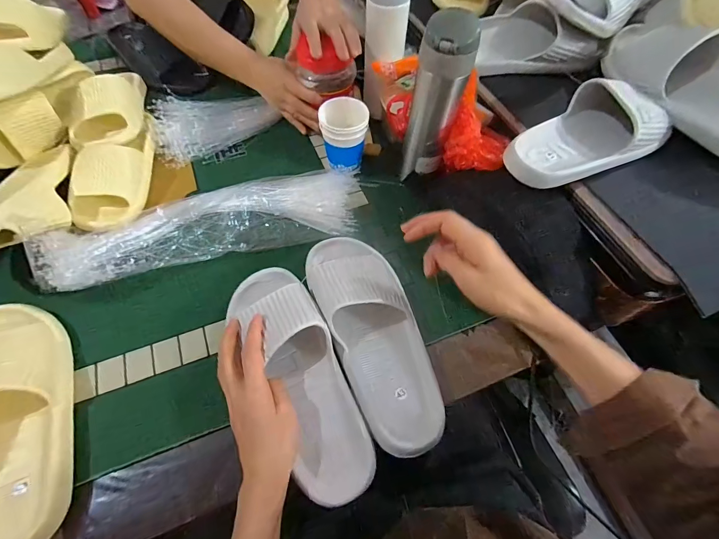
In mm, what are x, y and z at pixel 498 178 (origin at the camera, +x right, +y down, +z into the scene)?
(192, -125, 480)

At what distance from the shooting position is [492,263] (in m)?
0.324

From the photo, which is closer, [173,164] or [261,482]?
[261,482]

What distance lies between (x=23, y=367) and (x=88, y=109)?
1.266 feet

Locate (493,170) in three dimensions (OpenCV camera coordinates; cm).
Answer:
(18.3, -13.5, 47.2)

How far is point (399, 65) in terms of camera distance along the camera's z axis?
50.8 cm

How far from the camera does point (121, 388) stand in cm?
40.0

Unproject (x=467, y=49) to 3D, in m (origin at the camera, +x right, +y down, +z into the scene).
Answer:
(0.124, -0.253, 0.399)

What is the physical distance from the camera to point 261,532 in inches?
11.67

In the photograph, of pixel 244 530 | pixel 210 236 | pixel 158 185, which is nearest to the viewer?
pixel 244 530

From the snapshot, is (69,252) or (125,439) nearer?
(125,439)

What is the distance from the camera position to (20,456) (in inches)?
13.60

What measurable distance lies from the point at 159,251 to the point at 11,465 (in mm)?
261

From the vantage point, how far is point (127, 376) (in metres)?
0.404

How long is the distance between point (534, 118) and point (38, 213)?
751 millimetres

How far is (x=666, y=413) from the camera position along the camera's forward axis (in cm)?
28.0

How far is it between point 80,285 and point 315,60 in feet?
1.437

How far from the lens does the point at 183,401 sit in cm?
40.1

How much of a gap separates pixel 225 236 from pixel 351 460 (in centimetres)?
33.2

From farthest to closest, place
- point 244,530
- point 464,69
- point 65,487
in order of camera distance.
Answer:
point 464,69, point 65,487, point 244,530

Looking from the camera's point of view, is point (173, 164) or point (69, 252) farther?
point (173, 164)

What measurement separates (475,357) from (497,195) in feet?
0.741

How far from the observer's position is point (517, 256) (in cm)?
48.8
